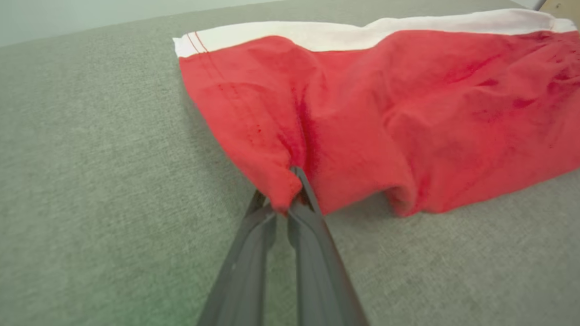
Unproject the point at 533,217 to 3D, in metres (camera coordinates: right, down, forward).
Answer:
(0.137, 0.031, 0.142)

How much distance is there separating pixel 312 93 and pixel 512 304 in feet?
0.435

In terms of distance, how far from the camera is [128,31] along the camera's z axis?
0.203m

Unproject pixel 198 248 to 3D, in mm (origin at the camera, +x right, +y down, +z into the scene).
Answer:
(-37, 35, 102)

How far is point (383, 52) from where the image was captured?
0.145 meters

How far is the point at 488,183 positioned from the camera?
0.135 metres

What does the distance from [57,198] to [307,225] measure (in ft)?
0.367

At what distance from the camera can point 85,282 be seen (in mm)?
88

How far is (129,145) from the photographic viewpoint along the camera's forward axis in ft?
0.409

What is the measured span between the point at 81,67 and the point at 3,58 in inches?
2.75

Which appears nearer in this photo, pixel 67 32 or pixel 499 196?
pixel 499 196

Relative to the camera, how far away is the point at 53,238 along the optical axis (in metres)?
0.094

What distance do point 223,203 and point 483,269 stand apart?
125 mm

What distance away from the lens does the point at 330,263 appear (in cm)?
6.4

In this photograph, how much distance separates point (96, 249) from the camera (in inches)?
3.74

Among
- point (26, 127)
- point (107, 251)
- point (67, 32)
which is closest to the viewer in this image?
point (107, 251)

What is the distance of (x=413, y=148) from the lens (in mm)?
124

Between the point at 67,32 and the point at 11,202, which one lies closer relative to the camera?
the point at 11,202

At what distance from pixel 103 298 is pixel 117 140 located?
0.250 ft

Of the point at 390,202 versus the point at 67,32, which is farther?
the point at 67,32

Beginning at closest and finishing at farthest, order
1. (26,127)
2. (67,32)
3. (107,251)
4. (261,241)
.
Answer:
1. (261,241)
2. (107,251)
3. (26,127)
4. (67,32)

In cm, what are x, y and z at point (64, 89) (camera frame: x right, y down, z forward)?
(-14.3, -4.7, 14.5)

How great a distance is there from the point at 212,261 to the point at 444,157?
0.119 metres
